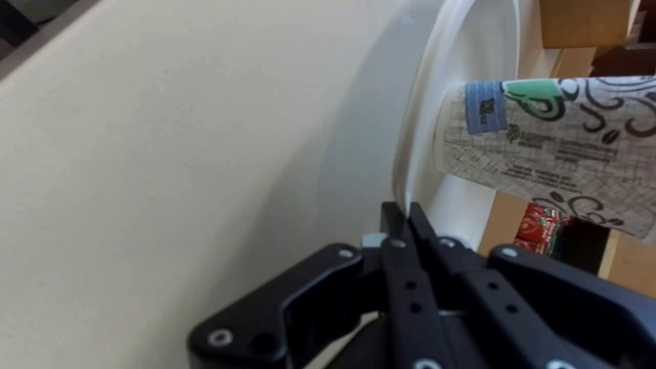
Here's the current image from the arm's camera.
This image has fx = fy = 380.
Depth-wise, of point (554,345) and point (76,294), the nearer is point (554,345).
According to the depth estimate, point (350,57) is 22.5 centimetres from the camera.
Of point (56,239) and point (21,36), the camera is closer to point (56,239).
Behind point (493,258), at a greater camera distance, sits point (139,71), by 2.3 centimetres.
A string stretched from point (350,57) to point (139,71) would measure 12.3 centimetres.
